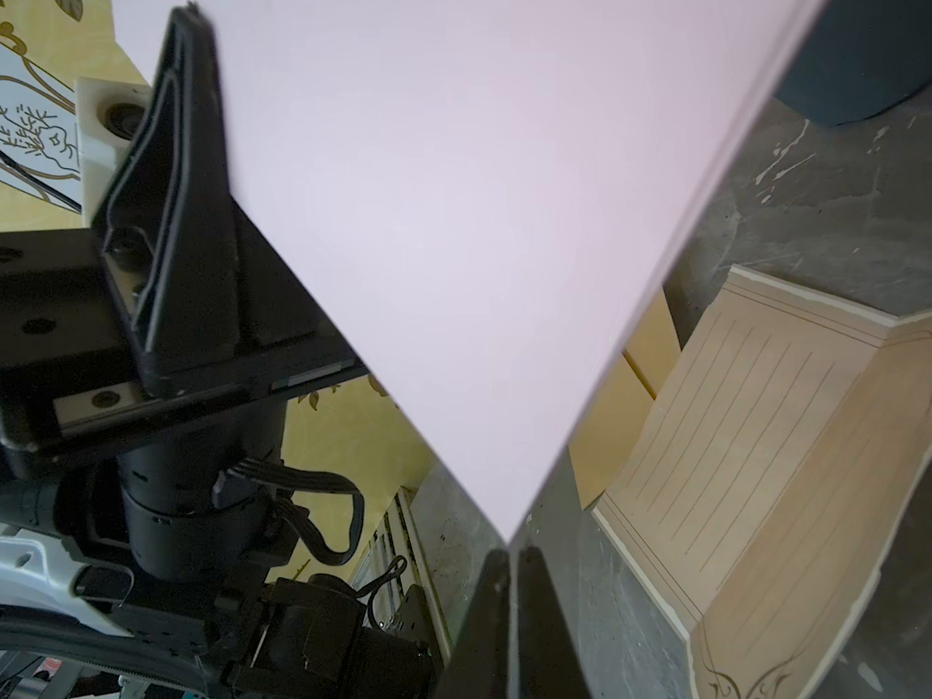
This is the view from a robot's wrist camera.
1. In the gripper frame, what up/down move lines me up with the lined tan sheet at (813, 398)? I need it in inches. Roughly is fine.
Go 2 in down.
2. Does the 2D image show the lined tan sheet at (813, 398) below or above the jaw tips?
In the 2D image, the lined tan sheet at (813, 398) is above the jaw tips.
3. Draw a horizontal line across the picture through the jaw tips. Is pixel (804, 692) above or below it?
In the picture, pixel (804, 692) is below the jaw tips.
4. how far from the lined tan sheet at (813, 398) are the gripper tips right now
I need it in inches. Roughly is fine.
9 in in a straight line.
